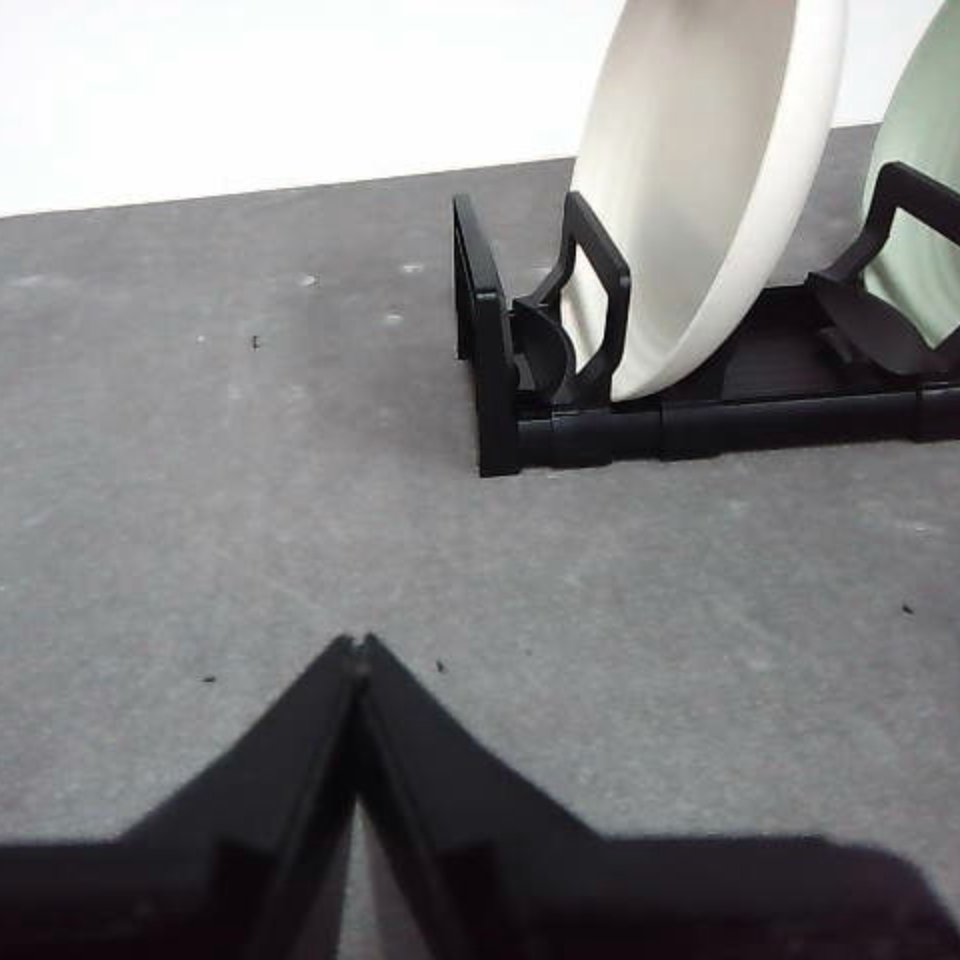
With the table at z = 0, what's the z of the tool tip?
around 11.4 cm
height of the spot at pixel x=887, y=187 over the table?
around 6.5 cm
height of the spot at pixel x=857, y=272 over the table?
around 2.8 cm
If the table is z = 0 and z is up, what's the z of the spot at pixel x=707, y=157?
around 9.5 cm
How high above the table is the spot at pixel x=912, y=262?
around 3.1 cm
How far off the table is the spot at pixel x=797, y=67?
around 14.7 cm
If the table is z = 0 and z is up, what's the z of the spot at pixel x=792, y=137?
around 13.0 cm
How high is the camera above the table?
around 20.8 cm
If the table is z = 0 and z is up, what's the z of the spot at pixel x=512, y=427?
around 1.8 cm
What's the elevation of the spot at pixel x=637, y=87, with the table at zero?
around 10.9 cm
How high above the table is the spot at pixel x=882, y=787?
around 0.0 cm
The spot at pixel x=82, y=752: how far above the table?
around 0.0 cm
